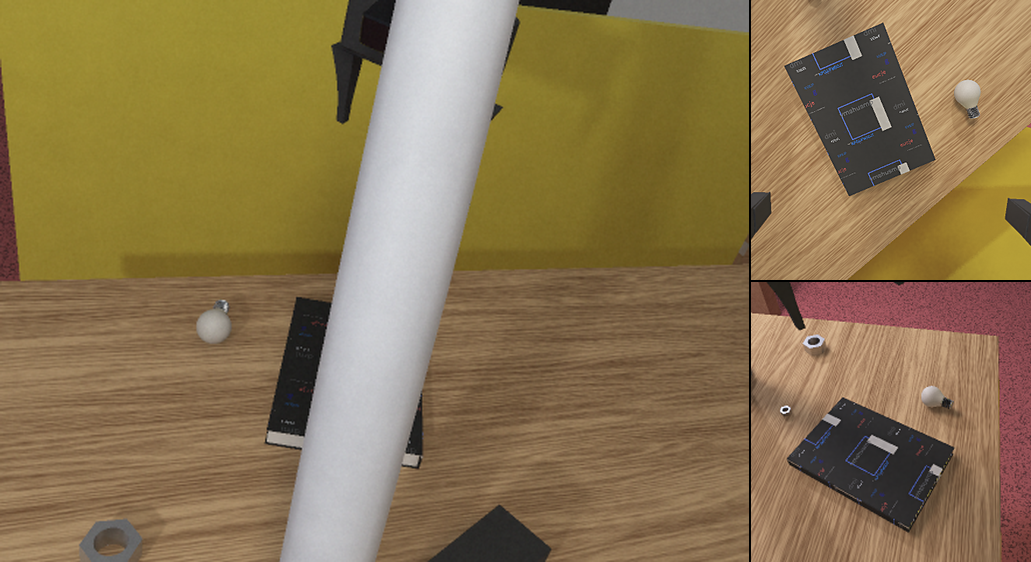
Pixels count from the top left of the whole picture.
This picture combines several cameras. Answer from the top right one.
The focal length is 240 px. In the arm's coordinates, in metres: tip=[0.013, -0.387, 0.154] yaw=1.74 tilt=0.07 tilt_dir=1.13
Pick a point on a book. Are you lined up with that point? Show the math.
Book: pixel (862, 109)
Spot straight below the gripper: (867, 112)
Offset right in the image ≈ -0.006 m
Offset up in the image ≈ 0.005 m
Image right, in the arm's axes = (cos(yaw), sin(yaw)) = (cos(1.74), sin(1.74)) = (-0.168, 0.986)
Image up, in the arm's axes = (-sin(yaw), cos(yaw)) = (-0.986, -0.168)
Move = offset right × image right + offset up × image up = -0.006 × (-0.168, 0.986) + 0.005 × (-0.986, -0.168) = (-0.004, -0.007) m
Target = tip + move = (0.013, -0.387) + (-0.004, -0.007) = (0.009, -0.394) m
Distance to move = √((-0.004)² + (-0.007)²) = 0.008 m
Lined up (within 0.02 m)? 0.008 < 0.02, so yes
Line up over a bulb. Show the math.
Bulb: pixel (968, 96)
Spot straight below the gripper: (867, 112)
Offset right in the image ≈ 0.139 m
Offset up in the image ≈ 0.029 m
Image right, in the arm's axes = (cos(yaw), sin(yaw)) = (cos(1.74), sin(1.74)) = (-0.168, 0.986)
Image up, in the arm's axes = (-sin(yaw), cos(yaw)) = (-0.986, -0.168)
Move = offset right × image right + offset up × image up = 0.139 × (-0.168, 0.986) + 0.029 × (-0.986, -0.168) = (-0.052, 0.132) m
Target = tip + move = (0.013, -0.387) + (-0.052, 0.132) = (-0.039, -0.255) m
Distance to move = √((-0.052)² + 0.132²) = 0.142 m
Already lined up (within 0.02 m)? 0.142 ≥ 0.02, so no
